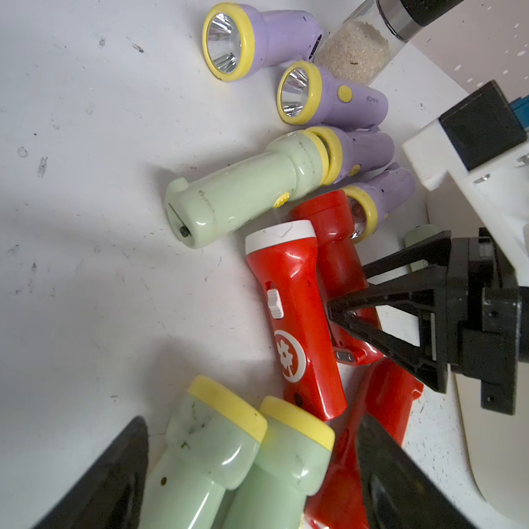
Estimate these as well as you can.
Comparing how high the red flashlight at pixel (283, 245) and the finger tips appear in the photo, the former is higher.
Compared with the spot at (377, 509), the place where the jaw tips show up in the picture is higher.
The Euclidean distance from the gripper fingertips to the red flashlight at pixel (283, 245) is 103 mm.
